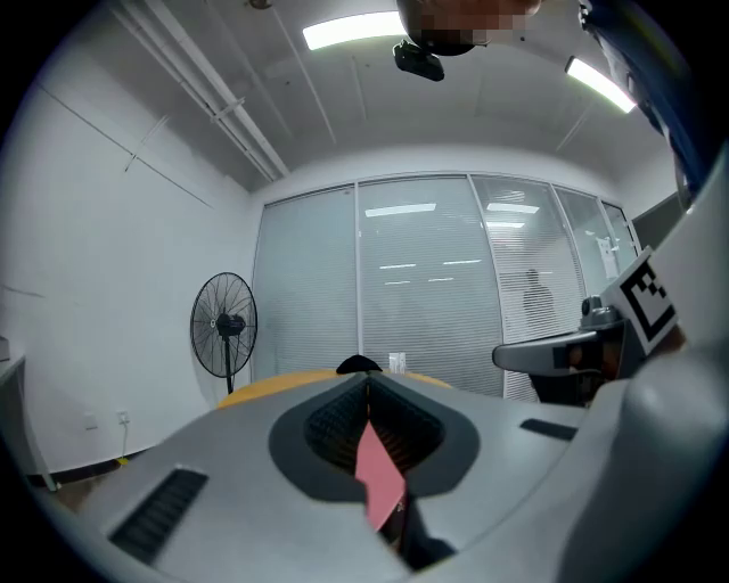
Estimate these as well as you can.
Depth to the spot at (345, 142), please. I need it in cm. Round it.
156 centimetres

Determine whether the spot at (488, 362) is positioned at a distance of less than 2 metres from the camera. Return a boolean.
true

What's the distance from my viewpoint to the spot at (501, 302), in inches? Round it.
42 inches

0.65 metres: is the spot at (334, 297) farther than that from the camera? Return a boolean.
true

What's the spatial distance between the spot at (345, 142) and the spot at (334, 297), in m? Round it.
1.75 metres

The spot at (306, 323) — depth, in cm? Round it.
131 centimetres

